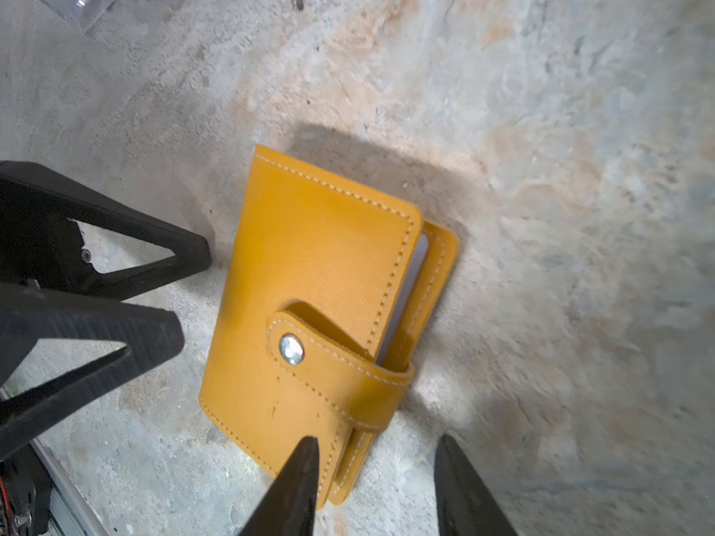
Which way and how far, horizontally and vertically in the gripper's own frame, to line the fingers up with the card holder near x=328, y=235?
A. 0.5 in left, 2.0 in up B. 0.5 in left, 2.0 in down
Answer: A
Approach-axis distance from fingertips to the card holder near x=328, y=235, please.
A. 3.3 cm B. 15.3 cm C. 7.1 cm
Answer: A
